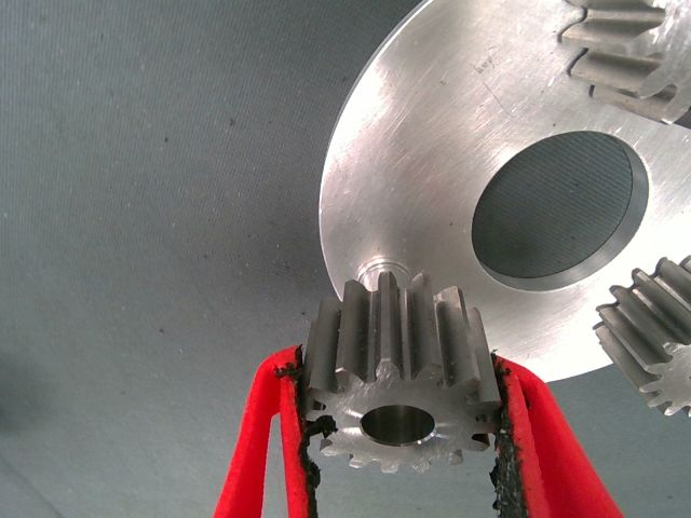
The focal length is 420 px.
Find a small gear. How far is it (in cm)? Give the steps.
Location: (400, 369)
Endpoints: (305, 372), (492, 372)
Span in pixels = 492 - 305 = 187 px
Actual span ~ 3.7 cm
Distance = focal length * actual span / span in pixels = 420 * 3.7 / 187 = 8.3 cm
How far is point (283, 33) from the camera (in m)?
0.105
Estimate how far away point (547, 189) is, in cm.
12.7
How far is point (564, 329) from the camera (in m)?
0.151
